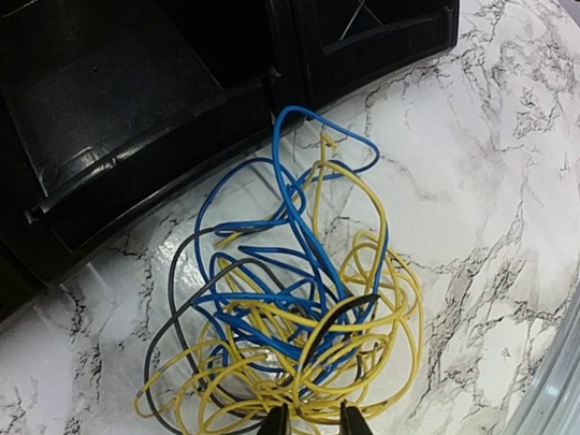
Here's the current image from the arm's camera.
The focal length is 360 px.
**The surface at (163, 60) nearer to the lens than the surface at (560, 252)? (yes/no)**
yes

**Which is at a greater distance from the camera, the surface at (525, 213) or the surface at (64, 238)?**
the surface at (525, 213)

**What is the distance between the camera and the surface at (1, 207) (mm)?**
roughly 83 mm

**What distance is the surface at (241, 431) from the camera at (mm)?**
roughly 134 mm

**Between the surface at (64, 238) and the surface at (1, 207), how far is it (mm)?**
roughly 25 mm

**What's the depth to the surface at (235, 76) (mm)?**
roughly 153 mm

